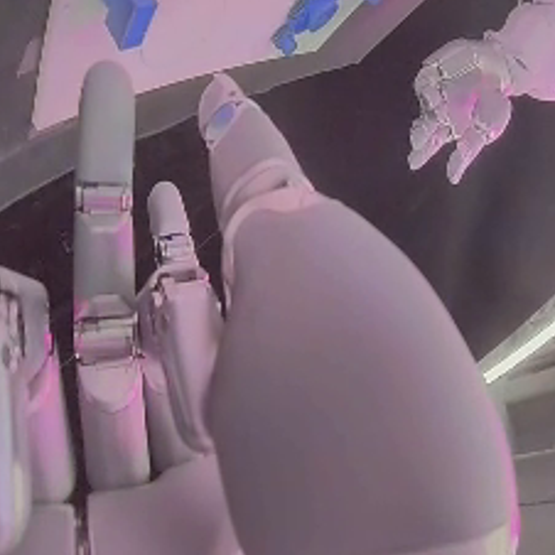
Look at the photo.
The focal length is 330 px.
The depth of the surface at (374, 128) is 1.026 m.
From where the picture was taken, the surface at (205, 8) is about 0.177 m away.
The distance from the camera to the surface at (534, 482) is 2.094 m.
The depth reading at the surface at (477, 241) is 1.108 m.
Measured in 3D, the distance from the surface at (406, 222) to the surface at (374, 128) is 0.285 m.
